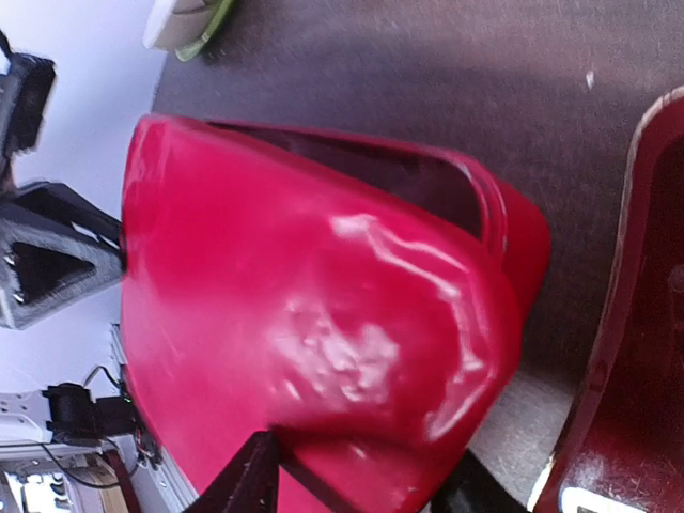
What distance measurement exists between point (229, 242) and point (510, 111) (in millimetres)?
114

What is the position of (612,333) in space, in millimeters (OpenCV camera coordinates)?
(88, 26, 96)

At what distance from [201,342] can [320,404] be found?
56 mm

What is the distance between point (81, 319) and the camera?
1.816 feet

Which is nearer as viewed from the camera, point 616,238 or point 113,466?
point 616,238

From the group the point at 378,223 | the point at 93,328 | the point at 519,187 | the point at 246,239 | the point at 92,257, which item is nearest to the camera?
the point at 378,223

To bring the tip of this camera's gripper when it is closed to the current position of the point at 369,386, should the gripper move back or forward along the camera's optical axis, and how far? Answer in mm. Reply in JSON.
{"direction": "back", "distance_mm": 22}

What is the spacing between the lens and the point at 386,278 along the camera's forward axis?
0.224 ft

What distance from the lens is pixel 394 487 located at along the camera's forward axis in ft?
0.218

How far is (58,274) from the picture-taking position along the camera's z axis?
0.141m

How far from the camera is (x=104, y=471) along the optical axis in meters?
0.591

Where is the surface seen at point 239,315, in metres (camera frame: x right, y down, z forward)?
(-0.030, 0.017, 0.099)

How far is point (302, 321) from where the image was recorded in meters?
0.083

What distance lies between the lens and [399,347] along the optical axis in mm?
66

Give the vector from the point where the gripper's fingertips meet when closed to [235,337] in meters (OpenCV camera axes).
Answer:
(-0.034, -0.030, 0.008)

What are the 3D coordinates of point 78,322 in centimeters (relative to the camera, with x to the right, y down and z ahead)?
(-51.0, 12.9, 55.0)

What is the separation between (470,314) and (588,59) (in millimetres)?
118

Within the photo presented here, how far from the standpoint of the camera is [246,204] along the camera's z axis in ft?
0.315

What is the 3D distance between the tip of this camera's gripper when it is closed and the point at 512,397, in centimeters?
6.6

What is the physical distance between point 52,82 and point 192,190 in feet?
0.435

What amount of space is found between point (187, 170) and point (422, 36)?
0.127 m

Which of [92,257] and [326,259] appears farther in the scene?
[92,257]

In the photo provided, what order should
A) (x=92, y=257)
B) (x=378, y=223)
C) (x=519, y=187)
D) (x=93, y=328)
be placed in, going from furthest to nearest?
(x=93, y=328) > (x=92, y=257) > (x=519, y=187) > (x=378, y=223)

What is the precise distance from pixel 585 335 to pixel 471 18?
14.2 centimetres

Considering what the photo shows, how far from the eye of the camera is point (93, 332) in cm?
57.6

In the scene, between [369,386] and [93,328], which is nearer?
[369,386]

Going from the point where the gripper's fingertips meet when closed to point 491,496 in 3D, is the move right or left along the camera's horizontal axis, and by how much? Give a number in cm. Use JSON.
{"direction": "right", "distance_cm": 2.7}
